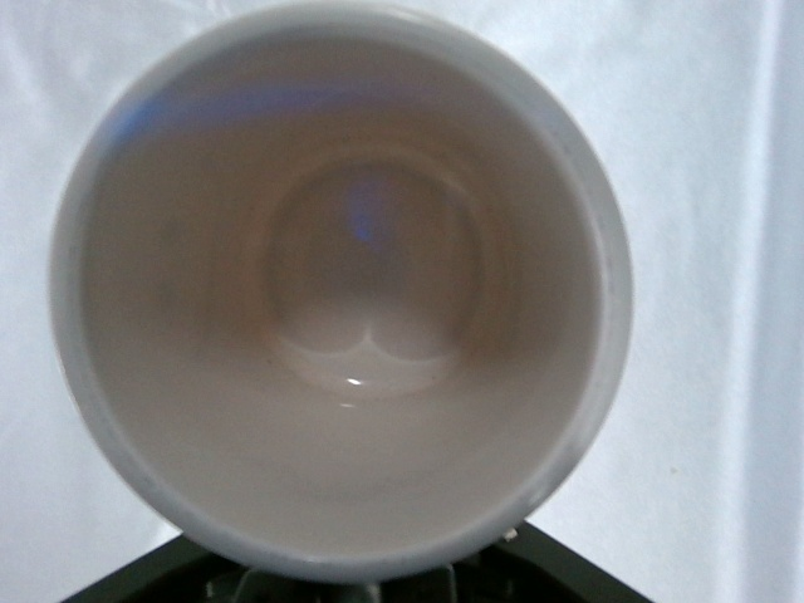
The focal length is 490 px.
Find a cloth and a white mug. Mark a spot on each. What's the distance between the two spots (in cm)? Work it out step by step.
Cloth: pixel (682, 501), depth ≈ 28.1 cm
White mug: pixel (342, 269), depth ≈ 16.2 cm
Offset across the image ≈ 22.3 cm
Depth offset = 28.1 - 16.2 = 11.9 cm
Straight-line distance = √(offset across the image² + depth offset²) = √(22.3² + 11.9²) = 25.3 cm
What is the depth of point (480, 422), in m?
0.120
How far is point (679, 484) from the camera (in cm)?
28.1
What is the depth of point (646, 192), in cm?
27.1
